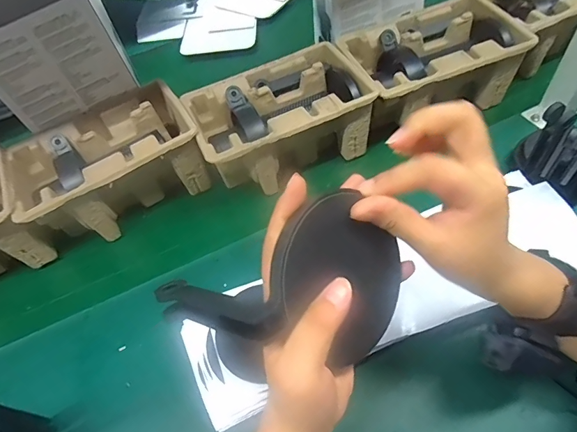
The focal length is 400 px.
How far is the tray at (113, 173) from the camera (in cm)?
52.9
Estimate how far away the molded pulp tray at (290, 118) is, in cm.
53.8
